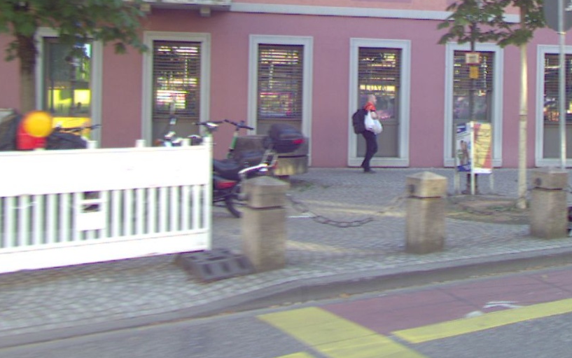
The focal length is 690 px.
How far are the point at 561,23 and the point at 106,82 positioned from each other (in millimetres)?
10735

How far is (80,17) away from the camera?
985 cm

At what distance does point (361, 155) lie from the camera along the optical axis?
1541 centimetres

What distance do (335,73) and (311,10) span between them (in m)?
1.55

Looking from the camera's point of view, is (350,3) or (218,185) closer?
(218,185)

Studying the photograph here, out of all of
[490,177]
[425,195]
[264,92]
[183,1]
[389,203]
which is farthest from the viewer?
[264,92]

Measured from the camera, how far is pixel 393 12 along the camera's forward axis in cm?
1624

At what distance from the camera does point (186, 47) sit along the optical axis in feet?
52.7

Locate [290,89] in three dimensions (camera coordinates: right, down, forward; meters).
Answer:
(0.14, -2.06, 16.39)

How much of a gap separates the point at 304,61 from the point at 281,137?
7.49 m

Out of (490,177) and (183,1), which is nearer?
(490,177)

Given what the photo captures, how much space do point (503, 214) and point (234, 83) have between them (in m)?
8.59

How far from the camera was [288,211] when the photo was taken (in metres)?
9.06

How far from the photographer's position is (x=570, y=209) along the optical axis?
26.0 ft

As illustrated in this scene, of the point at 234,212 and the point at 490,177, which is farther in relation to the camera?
the point at 490,177

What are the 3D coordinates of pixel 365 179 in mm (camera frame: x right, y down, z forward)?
(1576, -10, 13501)

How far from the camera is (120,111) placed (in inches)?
619

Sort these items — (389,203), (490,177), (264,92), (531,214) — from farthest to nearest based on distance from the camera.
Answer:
(264,92) > (490,177) > (389,203) > (531,214)

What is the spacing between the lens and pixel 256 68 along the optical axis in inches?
640

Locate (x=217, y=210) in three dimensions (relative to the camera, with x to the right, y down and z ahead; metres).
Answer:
(-0.88, 0.38, 9.17)

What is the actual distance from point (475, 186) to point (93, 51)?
29.0ft

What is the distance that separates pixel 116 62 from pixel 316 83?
15.1ft

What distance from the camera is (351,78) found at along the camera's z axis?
16.3 m
